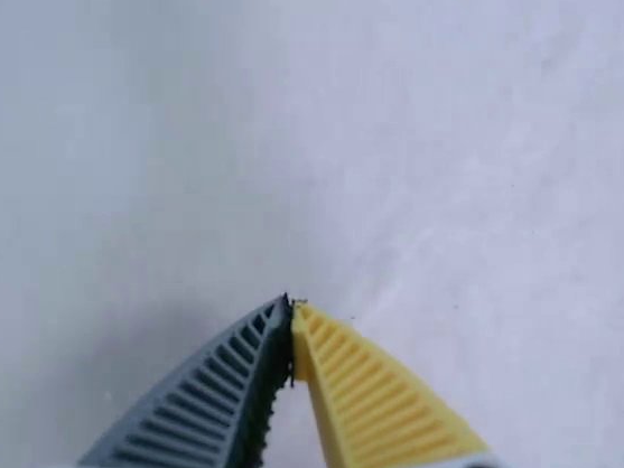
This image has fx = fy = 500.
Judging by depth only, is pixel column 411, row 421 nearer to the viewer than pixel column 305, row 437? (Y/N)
Y
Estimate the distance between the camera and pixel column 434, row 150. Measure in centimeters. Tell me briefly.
Approximately 16 cm.
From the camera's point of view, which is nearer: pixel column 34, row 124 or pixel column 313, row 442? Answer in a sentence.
That would be pixel column 313, row 442.
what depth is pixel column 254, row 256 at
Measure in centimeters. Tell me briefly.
16 cm or so.
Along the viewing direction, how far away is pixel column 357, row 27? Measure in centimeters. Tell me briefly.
Around 18 cm.
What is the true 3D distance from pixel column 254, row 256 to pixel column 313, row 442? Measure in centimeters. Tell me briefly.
~6 cm
